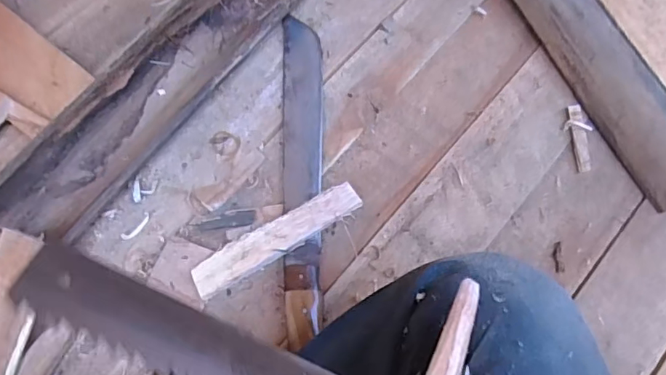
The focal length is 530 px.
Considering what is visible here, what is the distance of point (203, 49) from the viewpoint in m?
0.60

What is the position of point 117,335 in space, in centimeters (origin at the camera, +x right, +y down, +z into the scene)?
(-5.7, 3.9, 13.9)

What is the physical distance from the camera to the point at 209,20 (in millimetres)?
599

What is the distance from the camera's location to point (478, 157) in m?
0.55

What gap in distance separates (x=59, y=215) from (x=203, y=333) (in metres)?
0.45

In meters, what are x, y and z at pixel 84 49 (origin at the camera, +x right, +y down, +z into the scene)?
(-0.297, -0.165, 0.633)

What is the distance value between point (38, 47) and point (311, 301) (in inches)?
16.92

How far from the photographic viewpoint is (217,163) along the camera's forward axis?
1.855 feet

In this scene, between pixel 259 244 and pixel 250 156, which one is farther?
pixel 250 156

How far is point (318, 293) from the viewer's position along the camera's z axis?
495mm

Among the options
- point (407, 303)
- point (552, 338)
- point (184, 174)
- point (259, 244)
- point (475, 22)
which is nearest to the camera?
point (552, 338)

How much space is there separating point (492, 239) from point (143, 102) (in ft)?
1.31

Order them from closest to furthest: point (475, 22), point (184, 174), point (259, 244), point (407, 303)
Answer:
point (407, 303) → point (259, 244) → point (184, 174) → point (475, 22)

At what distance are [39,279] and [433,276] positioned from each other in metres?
0.25

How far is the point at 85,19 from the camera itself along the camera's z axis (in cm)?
65.1

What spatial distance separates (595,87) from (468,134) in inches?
5.55

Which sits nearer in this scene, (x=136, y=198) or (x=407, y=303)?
(x=407, y=303)

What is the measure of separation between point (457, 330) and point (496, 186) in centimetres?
30.9

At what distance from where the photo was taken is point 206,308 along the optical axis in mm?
511

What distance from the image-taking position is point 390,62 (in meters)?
0.60

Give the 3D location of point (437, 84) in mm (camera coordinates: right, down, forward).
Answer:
(118, -117, 593)

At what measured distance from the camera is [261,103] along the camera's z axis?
59.0 cm

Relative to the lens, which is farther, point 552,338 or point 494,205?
point 494,205
